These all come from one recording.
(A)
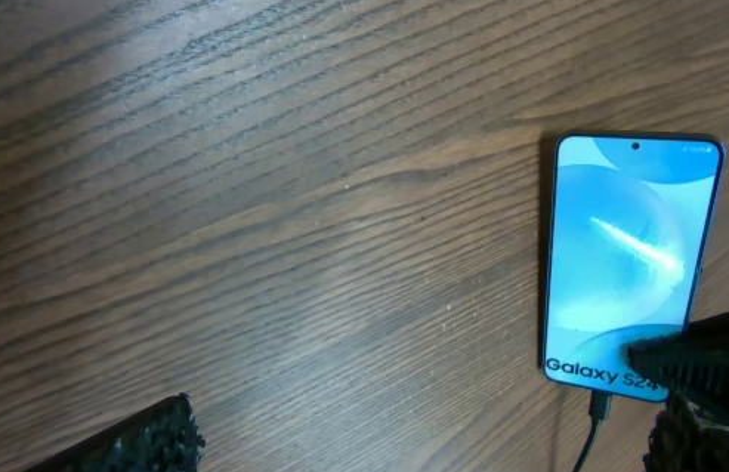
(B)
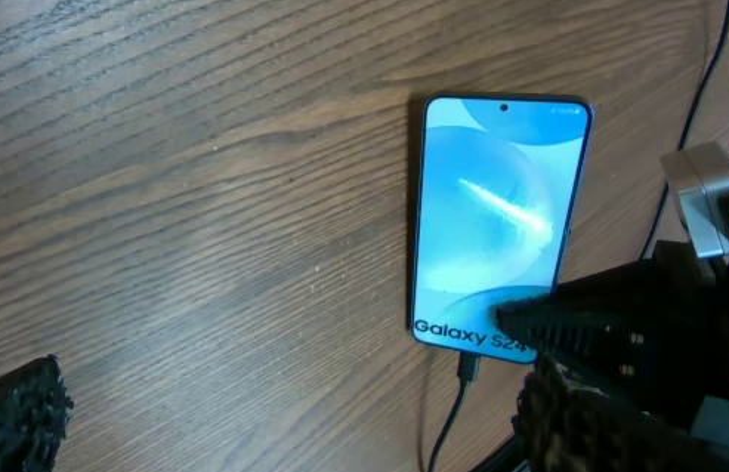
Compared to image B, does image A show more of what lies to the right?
no

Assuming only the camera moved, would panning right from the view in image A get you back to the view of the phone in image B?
yes

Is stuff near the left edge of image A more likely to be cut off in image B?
yes

